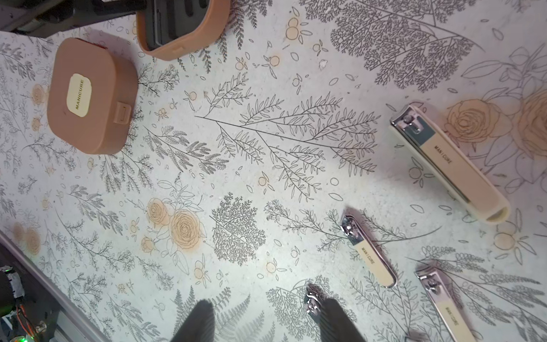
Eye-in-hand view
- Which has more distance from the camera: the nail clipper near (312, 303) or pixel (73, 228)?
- pixel (73, 228)
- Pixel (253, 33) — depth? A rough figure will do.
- 9 inches
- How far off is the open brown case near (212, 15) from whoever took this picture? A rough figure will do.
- 8 inches
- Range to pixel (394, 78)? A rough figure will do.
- 7 inches
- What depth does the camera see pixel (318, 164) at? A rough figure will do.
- 8 inches
